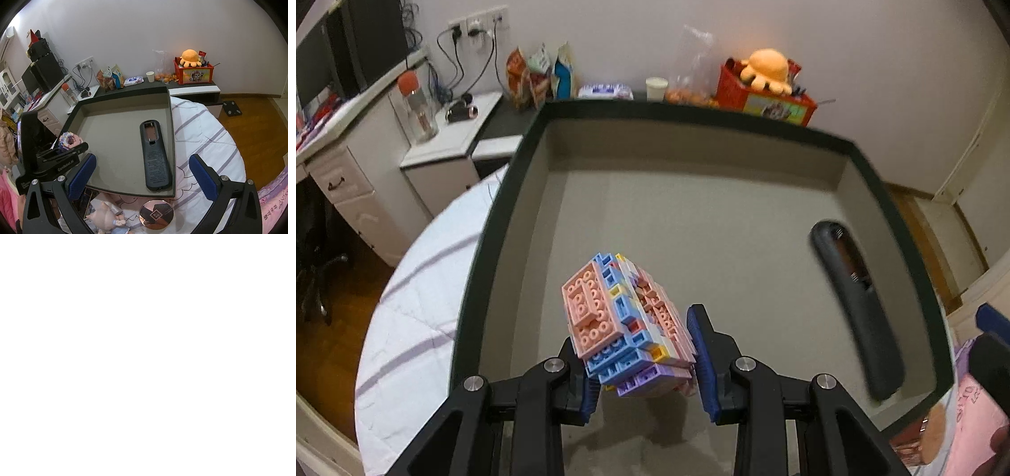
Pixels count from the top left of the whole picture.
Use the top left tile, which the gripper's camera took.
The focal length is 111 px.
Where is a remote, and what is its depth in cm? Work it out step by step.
Location: (154, 156)
Endpoints: (143, 156), (166, 154)
Size in the image = sqrt((166 - 143)^2 + (156 - 154)^2) = 23 px
True size ≈ 4.3 cm
Distance from the camera = focal length * true size / size in the image = 111 * 4.3 / 23 = 20.8 cm
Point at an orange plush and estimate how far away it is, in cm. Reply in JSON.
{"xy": [190, 57], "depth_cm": 72.3}
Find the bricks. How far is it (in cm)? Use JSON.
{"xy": [69, 139], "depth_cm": 20.2}
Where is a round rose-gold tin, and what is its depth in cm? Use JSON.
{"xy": [156, 214], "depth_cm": 10.6}
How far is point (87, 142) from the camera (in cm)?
27.3
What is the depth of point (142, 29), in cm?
70.5
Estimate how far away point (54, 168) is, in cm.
10.6
